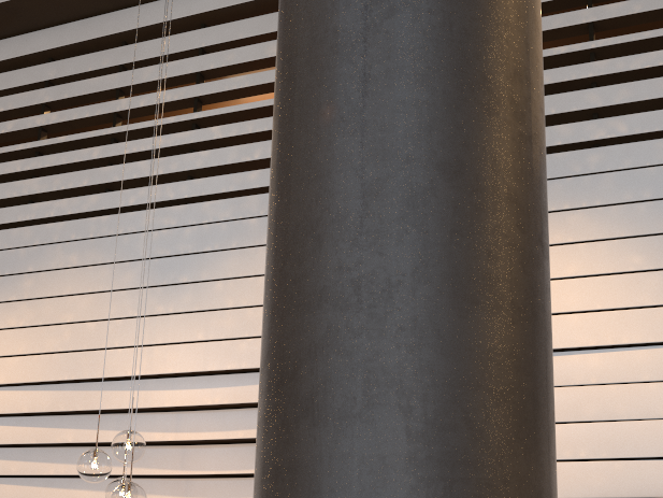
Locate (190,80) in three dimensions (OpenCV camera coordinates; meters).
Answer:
(-0.91, -1.07, 6.20)

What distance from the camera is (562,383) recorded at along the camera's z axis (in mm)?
4538

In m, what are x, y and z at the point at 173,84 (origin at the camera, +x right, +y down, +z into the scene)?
(-1.03, -1.06, 6.25)

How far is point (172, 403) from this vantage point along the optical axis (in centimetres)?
527

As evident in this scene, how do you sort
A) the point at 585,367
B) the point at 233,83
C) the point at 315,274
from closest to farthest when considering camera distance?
1. the point at 315,274
2. the point at 585,367
3. the point at 233,83

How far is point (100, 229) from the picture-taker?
5.83 metres

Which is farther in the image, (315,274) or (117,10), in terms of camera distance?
(117,10)

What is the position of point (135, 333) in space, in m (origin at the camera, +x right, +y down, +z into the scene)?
(-1.04, 0.45, 5.00)

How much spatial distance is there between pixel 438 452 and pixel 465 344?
0.42ft

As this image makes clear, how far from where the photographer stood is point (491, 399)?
1.05 meters

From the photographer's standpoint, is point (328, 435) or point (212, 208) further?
point (212, 208)

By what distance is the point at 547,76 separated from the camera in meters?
5.14

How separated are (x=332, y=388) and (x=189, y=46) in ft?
17.8

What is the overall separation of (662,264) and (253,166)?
2393mm

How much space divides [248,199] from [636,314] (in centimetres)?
225

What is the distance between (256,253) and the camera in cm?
537

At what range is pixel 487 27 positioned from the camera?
1.22 m

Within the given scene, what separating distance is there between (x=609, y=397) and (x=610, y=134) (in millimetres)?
1345

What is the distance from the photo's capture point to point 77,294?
574cm

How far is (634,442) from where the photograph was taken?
169 inches

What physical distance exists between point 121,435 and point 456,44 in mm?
3737

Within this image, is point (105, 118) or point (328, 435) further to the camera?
point (105, 118)

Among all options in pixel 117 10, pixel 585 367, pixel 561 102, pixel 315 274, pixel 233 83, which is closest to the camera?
pixel 315 274
